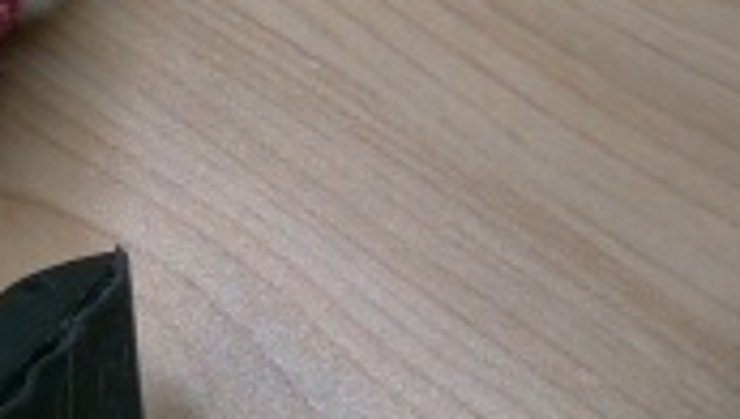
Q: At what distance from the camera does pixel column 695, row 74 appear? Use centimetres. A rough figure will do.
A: 13
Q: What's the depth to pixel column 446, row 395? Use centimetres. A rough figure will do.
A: 11
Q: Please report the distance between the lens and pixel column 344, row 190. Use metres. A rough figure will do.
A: 0.12
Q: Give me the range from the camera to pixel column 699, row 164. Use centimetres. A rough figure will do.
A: 12
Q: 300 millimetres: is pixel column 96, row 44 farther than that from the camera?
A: no
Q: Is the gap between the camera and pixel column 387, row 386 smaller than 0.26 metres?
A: yes
